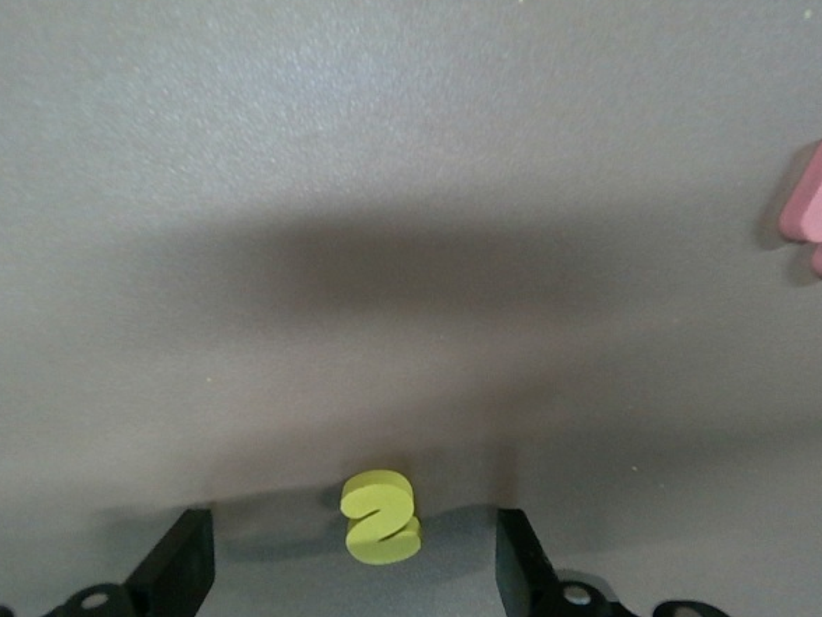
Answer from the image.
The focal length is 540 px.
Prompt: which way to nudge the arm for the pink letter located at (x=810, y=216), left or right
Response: Right.

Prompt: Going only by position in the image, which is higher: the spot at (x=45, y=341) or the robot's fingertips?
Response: The spot at (x=45, y=341).

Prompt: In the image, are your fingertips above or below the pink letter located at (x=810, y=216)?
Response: Below.

